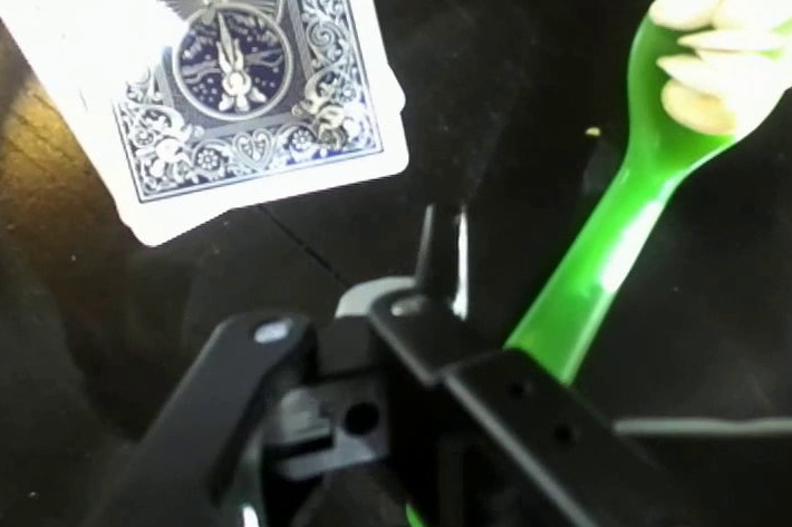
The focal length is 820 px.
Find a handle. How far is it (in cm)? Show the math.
Location: (558, 328)
Edges: (568, 250), (623, 280)
Span in pixels = sqrt((623 - 568)^2 + (280 - 250)^2) = 63 px
Physical span: about 1.3 cm
Distance from the camera = focal length * physical span / span in pixels = 820 * 1.3 / 63 = 16.9 cm
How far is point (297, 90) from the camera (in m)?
0.174
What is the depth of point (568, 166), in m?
0.180
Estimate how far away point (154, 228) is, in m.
0.180
